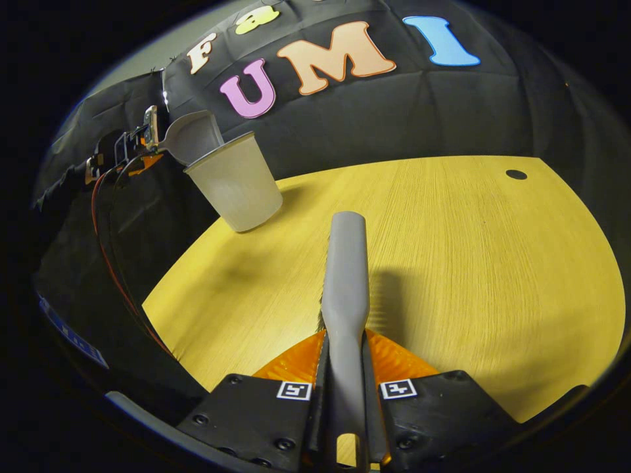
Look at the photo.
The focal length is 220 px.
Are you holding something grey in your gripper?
Yes, a grey object.
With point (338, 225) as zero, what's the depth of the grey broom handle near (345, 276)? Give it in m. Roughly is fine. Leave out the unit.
-0.03
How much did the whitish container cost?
I can't tell what the container cost from what I see.
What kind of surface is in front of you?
It's a yellow tabletop with a wood grain.
